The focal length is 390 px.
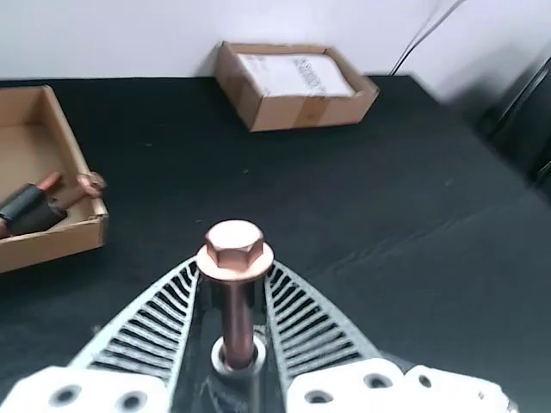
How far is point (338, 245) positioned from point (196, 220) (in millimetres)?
138

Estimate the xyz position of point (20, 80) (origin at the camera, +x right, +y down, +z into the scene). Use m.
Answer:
(-0.251, -0.123, 0.384)

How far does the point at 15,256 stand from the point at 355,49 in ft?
1.741

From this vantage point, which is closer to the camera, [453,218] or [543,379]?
[543,379]

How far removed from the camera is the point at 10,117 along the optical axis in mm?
332

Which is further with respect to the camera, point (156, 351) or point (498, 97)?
point (498, 97)

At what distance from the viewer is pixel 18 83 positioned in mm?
379

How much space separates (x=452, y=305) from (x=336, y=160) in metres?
0.202

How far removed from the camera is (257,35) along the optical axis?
488mm

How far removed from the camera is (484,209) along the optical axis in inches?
19.64

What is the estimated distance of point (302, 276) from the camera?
0.337m

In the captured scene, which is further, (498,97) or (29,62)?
(498,97)

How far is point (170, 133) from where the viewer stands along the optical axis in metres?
0.404

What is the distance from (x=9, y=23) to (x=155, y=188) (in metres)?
0.194

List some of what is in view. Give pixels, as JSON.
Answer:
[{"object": "copper bolt", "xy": [234, 251]}]

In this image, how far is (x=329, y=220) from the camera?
39.4 cm

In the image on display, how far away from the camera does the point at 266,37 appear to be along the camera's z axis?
19.57 inches

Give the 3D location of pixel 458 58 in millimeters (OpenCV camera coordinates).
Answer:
(363, -291, 771)
